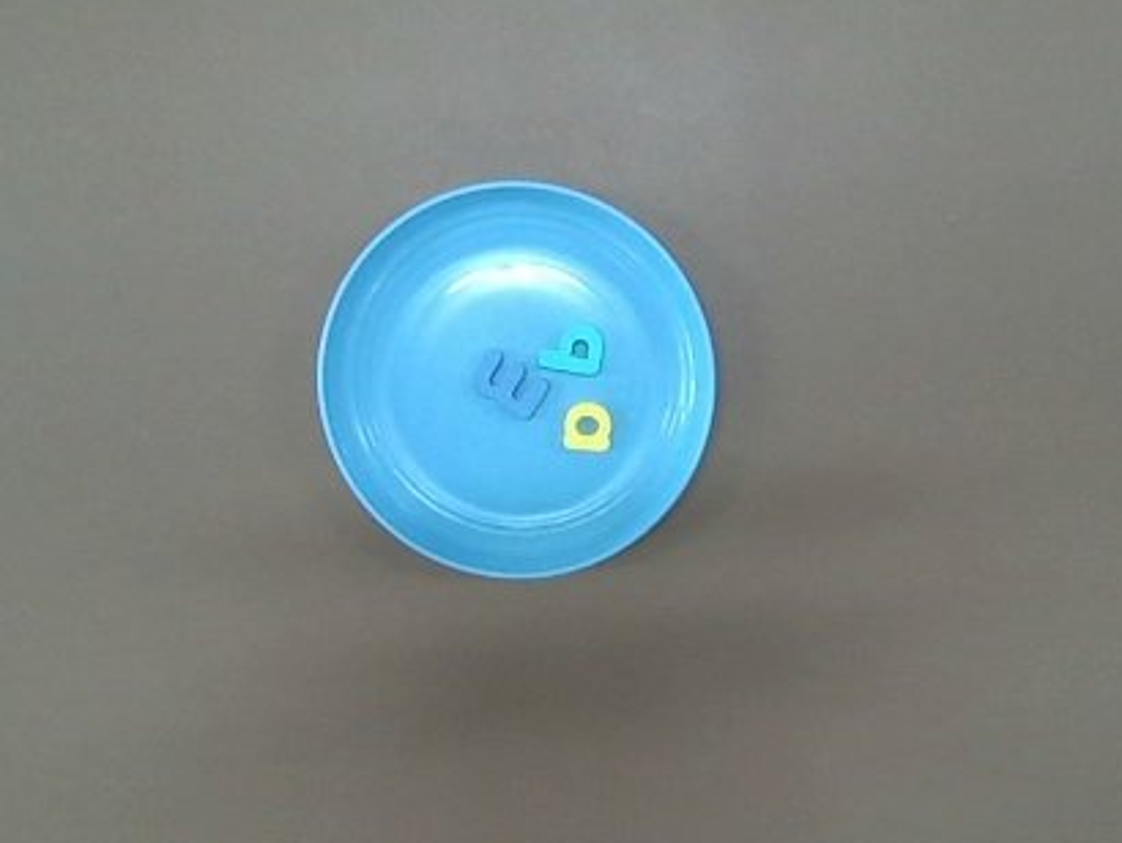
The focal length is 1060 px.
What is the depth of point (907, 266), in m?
0.536
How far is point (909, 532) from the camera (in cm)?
56.1
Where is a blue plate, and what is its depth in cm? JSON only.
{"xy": [422, 483], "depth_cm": 54.9}
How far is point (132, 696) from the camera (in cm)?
58.2
